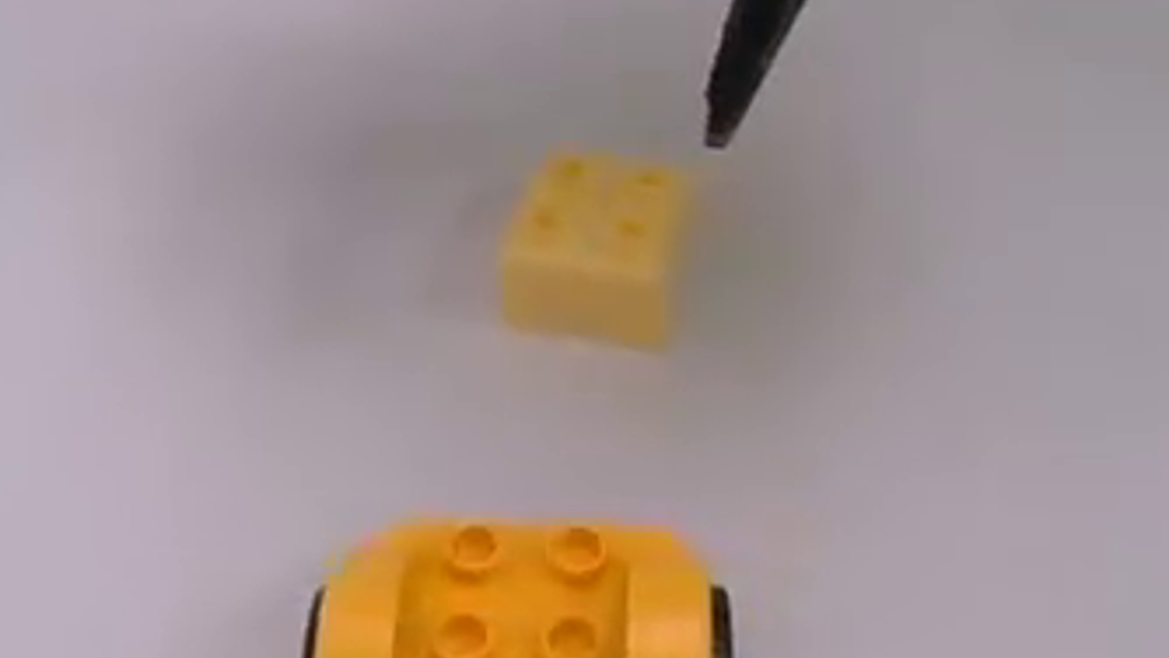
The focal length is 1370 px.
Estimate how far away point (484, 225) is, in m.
0.298
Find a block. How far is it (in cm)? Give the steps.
Position in the image: (593, 239)
Opposite edges: (579, 335), (607, 155)
Size in pixels = √((607 - 579)² + (335 - 155)²) = 182 px
True size ≈ 3.6 cm
Distance from the camera = focal length × true size / size in pixels = 1370 × 3.6 / 182 = 27.1 cm
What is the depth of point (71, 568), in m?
0.241
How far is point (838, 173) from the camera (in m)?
0.303
